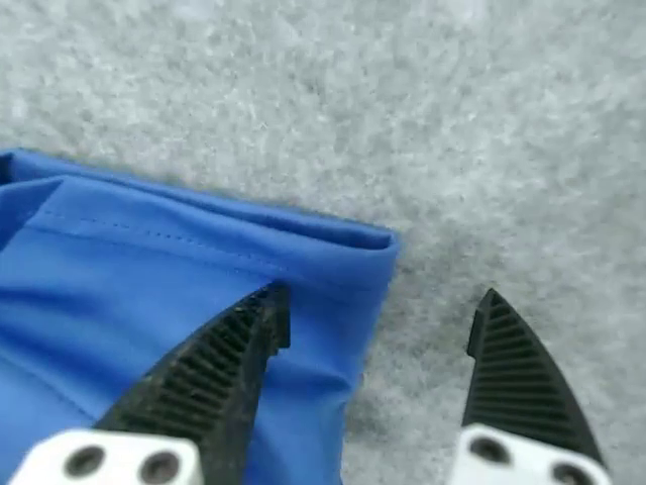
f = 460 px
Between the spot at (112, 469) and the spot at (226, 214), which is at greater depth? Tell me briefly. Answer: The spot at (226, 214) is the farther one.
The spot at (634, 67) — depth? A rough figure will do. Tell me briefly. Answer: 10 centimeters from the camera.
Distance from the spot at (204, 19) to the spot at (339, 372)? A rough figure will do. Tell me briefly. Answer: I get 9 centimeters.
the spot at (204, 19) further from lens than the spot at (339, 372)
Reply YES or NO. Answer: NO
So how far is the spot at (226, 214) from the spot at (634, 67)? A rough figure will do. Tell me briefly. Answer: Approximately 10 centimeters.
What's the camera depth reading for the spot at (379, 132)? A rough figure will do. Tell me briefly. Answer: Approximately 11 centimeters.
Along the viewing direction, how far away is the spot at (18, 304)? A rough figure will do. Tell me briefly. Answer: 12 centimeters from the camera.
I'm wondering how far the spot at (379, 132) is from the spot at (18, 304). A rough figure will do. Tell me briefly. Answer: Straight line: 10 centimeters.
